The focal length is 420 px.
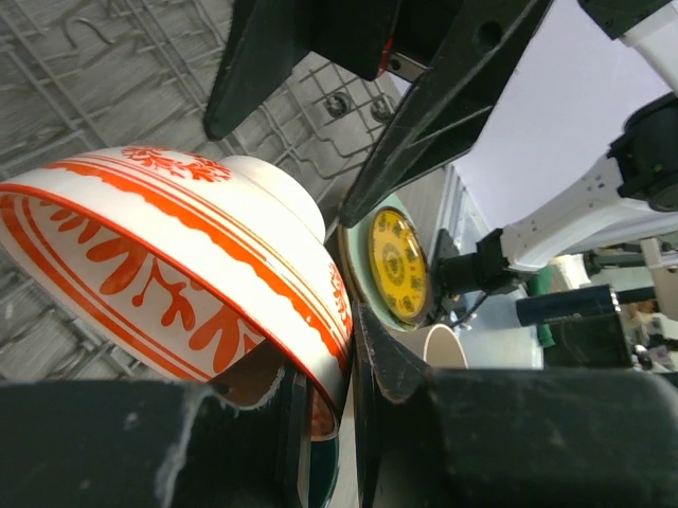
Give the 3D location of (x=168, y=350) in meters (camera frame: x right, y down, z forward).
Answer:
(-0.067, 0.037, 0.162)

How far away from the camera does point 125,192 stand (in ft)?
0.265

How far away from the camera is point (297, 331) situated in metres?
0.086

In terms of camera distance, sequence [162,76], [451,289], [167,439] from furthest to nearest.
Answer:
1. [451,289]
2. [162,76]
3. [167,439]

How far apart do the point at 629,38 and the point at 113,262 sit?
11.72 inches

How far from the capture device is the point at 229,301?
0.252 feet

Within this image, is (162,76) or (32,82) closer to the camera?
(32,82)

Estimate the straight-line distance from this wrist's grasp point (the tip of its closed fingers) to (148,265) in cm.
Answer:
7.0

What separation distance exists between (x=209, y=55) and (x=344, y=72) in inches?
10.19

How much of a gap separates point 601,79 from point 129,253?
0.812 meters

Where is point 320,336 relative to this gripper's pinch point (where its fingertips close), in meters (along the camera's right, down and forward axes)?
(-0.001, -0.001, -0.057)

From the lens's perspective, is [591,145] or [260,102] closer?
[260,102]

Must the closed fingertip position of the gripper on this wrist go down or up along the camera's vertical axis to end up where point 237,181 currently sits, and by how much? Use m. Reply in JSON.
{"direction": "up", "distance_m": 0.036}

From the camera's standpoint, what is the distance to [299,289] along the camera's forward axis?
0.090 metres

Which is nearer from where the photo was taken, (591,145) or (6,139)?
(6,139)

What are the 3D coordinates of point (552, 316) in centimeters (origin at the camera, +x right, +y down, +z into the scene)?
(48.5, 13.9, 94.5)

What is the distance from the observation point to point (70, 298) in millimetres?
146

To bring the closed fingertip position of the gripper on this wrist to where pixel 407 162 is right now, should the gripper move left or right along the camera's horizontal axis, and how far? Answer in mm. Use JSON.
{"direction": "right", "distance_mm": 30}

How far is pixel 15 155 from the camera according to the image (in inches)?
9.73

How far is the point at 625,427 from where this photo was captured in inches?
1.26

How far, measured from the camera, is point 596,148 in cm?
78.0

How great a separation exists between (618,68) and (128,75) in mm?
738

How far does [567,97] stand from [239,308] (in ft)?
2.739

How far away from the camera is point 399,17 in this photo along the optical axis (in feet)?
0.599

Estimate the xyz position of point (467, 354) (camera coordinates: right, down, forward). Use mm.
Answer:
(218, 167, 709)

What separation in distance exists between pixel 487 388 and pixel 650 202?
18.39 inches

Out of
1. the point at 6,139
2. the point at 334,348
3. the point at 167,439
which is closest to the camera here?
the point at 167,439
